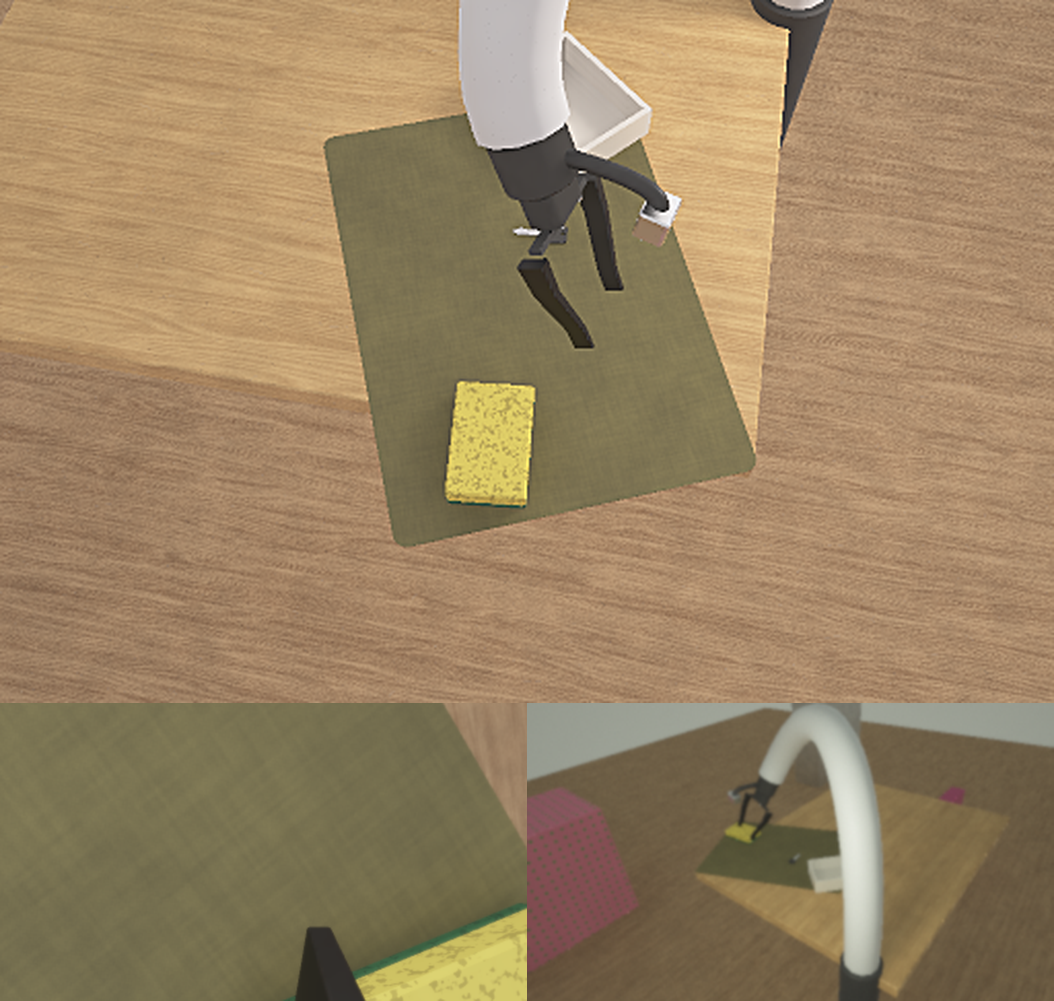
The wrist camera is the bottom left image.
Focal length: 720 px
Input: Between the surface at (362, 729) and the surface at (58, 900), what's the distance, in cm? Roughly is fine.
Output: 10 centimeters
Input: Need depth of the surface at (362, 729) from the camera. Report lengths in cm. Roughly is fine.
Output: 23 centimeters
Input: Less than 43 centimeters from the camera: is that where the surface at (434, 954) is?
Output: Yep
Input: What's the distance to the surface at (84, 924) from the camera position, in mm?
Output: 199 millimeters
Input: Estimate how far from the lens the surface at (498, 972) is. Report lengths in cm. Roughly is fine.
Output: 22 centimeters
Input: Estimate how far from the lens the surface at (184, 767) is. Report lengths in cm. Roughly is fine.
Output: 21 centimeters
